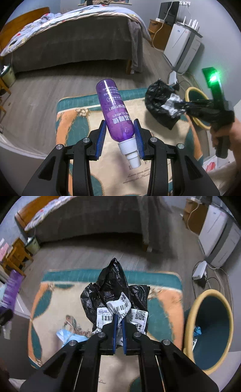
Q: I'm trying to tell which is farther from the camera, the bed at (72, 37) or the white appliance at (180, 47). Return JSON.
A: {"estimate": "white appliance"}
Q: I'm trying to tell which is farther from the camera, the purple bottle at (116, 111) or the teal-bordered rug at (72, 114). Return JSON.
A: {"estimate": "teal-bordered rug"}
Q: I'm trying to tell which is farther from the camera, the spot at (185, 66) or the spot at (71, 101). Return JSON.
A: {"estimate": "spot at (185, 66)"}
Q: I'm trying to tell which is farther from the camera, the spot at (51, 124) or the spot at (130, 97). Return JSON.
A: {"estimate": "spot at (51, 124)"}
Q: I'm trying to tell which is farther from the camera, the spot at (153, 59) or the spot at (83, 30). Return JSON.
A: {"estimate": "spot at (153, 59)"}
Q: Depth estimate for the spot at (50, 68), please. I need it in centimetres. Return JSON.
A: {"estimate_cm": 75.6}
